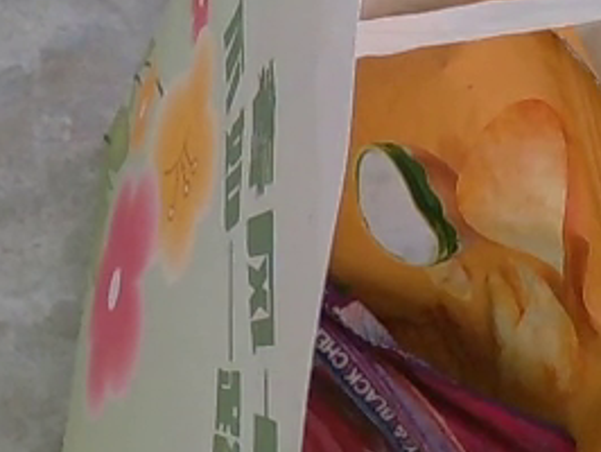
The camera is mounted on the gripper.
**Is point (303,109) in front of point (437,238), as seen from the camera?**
Yes

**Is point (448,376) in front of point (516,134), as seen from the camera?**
No

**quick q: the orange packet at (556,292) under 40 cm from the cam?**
Yes

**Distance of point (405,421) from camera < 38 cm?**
Yes

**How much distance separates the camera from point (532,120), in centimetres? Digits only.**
21.6

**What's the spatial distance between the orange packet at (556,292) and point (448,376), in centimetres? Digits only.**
4.7

